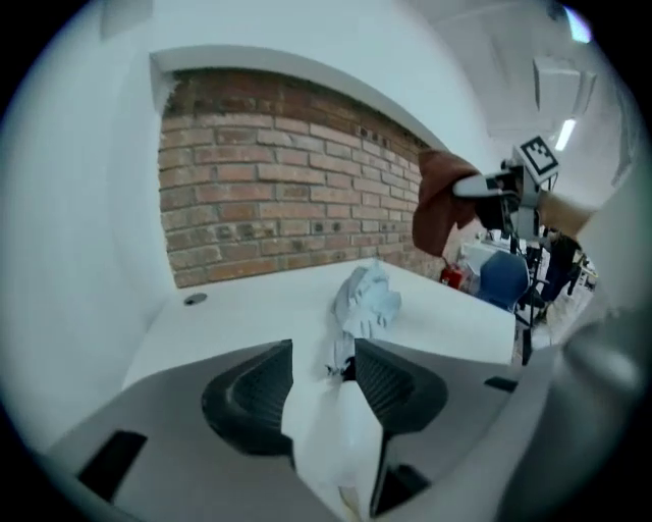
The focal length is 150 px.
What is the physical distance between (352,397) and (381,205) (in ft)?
2.482

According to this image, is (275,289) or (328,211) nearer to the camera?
(275,289)

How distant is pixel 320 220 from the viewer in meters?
0.570

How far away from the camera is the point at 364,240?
706 mm

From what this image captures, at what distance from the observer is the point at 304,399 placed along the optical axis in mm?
153

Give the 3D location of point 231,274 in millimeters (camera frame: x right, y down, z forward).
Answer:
(-310, 39, 461)

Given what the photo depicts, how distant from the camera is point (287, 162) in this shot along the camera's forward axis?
0.452 meters

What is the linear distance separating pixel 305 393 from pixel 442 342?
0.831ft

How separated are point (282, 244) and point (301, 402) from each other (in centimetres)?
45.7

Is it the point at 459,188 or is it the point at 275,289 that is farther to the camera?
the point at 275,289

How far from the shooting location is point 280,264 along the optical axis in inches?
21.15

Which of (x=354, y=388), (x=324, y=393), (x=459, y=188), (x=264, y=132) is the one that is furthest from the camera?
(x=264, y=132)

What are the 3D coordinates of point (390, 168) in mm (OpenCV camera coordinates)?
(327, -479, 680)

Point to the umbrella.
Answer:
(367, 298)

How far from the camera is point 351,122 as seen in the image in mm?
511

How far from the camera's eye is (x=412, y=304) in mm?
356

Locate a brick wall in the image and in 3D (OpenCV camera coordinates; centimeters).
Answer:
(276, 184), at (-16.1, -25.7, 45.7)

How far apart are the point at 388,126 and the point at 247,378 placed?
3.235 ft

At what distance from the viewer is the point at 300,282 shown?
0.471m
